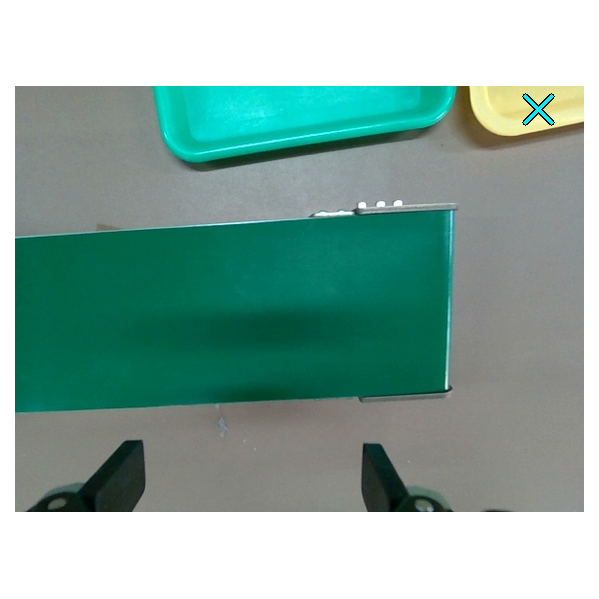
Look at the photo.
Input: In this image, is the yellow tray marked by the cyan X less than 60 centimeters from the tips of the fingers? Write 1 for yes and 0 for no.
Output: 1
